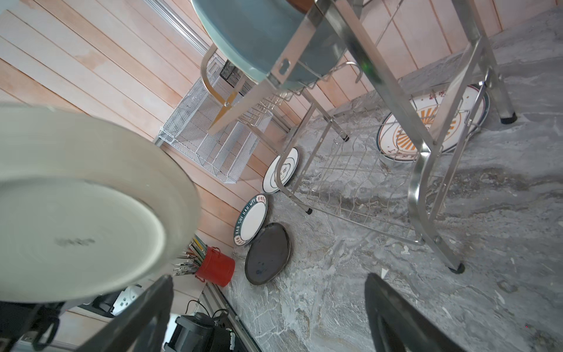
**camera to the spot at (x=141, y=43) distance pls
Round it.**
28 inches

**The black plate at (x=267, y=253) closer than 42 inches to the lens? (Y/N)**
Y

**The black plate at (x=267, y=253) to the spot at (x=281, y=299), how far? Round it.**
5 inches

